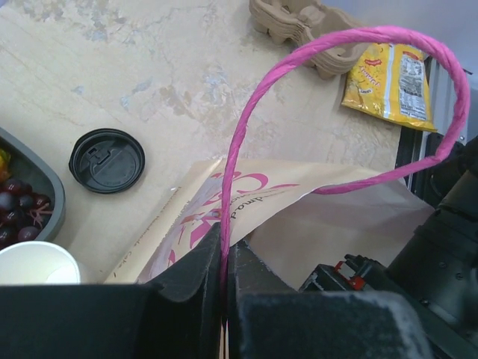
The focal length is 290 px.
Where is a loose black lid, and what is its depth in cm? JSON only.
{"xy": [106, 159], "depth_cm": 39.6}
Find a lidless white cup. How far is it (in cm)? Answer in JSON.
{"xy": [34, 262], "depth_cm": 27.2}
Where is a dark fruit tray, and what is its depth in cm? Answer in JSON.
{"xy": [51, 196], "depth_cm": 35.8}
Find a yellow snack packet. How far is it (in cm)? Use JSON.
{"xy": [388, 82], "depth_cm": 53.4}
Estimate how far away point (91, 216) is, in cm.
38.3
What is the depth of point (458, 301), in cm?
16.0
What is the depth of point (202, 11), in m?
0.539
